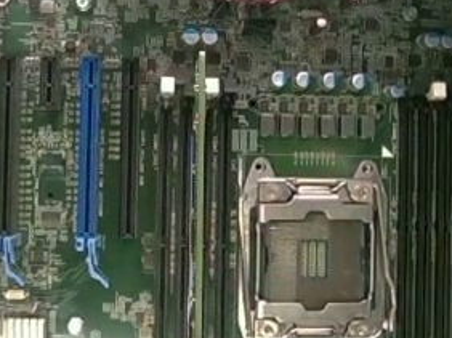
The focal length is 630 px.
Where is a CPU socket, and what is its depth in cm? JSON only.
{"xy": [314, 271], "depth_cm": 32.3}
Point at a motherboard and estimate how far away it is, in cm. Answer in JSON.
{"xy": [129, 175], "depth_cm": 32.1}
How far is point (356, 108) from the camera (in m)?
0.328
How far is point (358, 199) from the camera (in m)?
0.323
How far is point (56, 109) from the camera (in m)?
0.322
